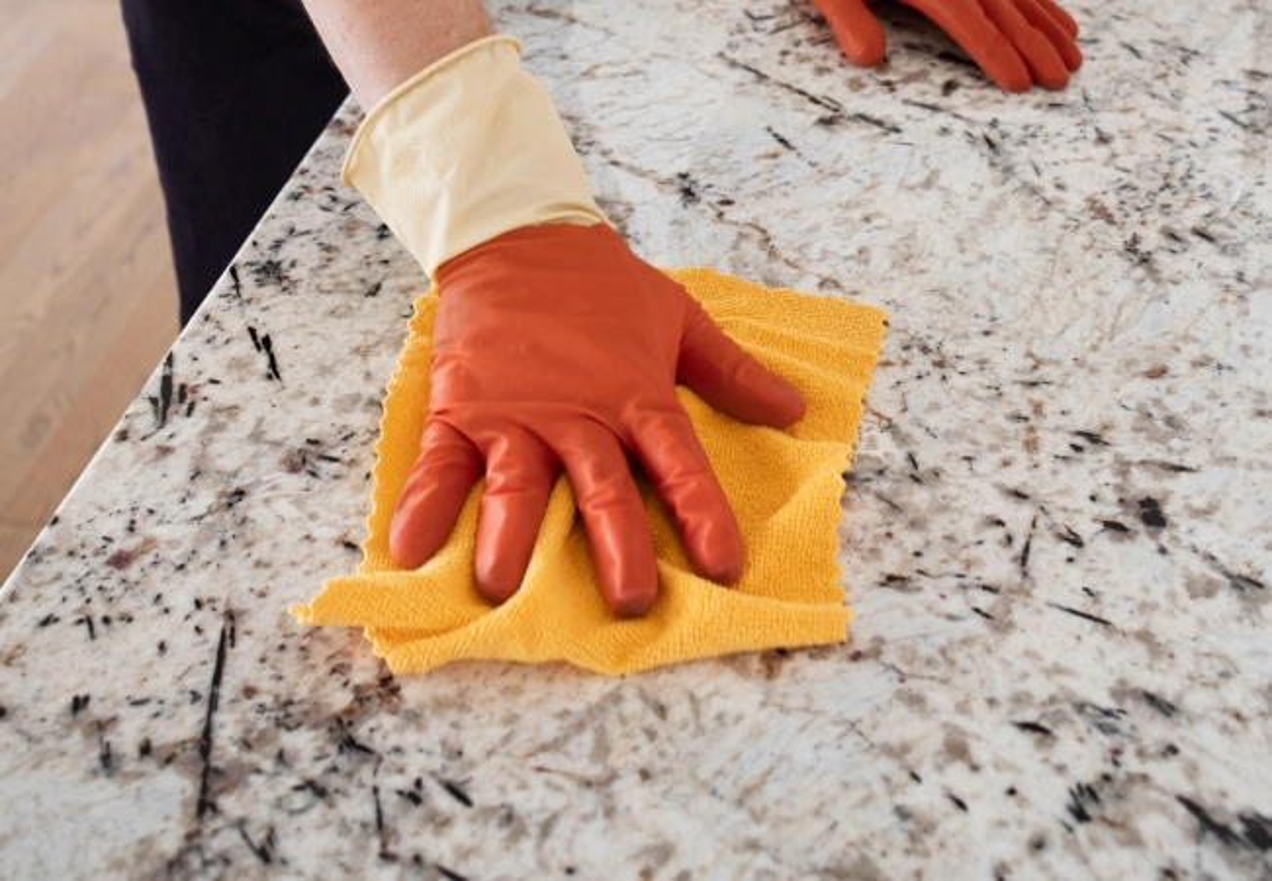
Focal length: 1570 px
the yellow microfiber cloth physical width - 240mm.
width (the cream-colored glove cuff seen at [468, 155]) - 108mm.
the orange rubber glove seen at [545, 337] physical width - 119mm.
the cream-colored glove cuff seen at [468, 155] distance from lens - 733mm.
